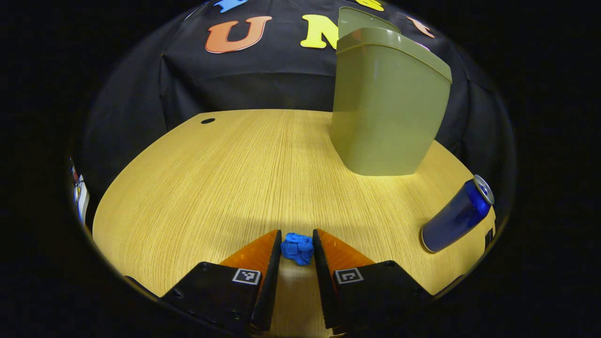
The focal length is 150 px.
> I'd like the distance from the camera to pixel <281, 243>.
12.4 cm
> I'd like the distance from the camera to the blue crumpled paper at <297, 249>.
11.5 cm
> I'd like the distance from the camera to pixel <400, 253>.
12.0 cm
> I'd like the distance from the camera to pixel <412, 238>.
13.5 cm
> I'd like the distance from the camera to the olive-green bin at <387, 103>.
14.4 cm
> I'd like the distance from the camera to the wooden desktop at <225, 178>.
20.5 cm
